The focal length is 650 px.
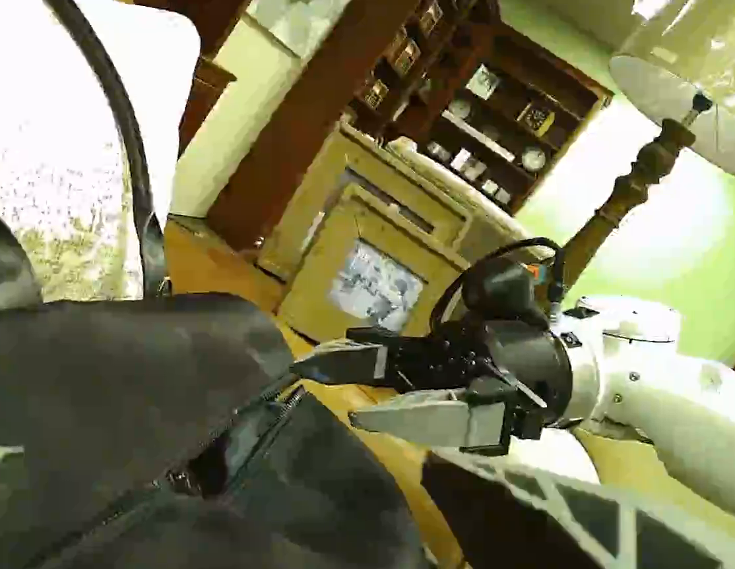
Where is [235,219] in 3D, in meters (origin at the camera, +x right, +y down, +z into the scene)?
(-0.726, -0.381, 3.652)

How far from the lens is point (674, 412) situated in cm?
45.6

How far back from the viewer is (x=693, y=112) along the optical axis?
1.159 m

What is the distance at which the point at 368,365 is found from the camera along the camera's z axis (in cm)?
46.0

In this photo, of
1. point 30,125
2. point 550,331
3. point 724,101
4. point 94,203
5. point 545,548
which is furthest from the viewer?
point 724,101

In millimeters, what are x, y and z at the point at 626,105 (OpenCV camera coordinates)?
(1789, -1210, 4573)

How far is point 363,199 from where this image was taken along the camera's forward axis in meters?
1.084

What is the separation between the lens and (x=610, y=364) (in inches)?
18.28

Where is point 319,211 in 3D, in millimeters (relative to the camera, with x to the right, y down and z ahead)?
(-84, -143, 1265)

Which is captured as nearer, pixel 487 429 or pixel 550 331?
pixel 487 429

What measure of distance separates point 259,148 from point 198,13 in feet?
4.676

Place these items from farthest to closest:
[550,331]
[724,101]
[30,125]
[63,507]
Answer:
[724,101]
[550,331]
[30,125]
[63,507]

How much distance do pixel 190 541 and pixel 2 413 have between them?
0.079 m

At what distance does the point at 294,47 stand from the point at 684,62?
2.514m

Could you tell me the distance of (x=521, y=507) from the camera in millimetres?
90

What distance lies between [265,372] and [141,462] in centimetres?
15.9

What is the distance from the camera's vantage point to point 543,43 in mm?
4688

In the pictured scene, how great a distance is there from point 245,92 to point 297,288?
2361mm

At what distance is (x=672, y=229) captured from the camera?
454.5 centimetres

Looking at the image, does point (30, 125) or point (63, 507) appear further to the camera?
point (30, 125)

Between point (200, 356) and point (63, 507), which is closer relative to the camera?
point (63, 507)

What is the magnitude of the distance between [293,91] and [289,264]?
2.520 metres

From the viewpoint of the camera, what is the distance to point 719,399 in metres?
0.457
